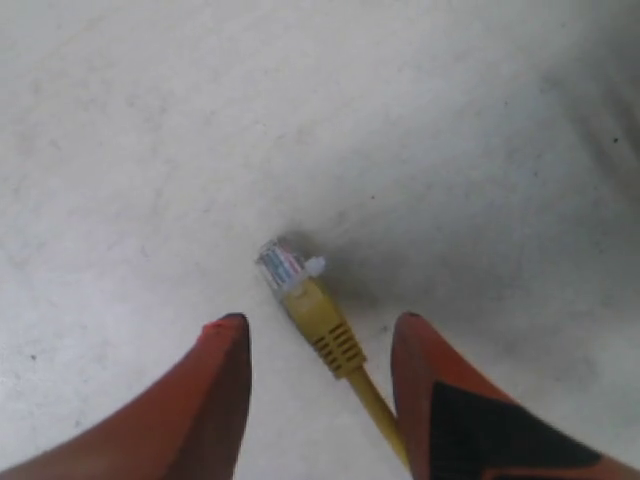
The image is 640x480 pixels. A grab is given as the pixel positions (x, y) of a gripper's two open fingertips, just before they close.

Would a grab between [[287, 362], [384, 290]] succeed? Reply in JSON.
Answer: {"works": true}

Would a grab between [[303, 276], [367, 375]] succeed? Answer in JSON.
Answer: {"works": false, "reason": "too_narrow"}

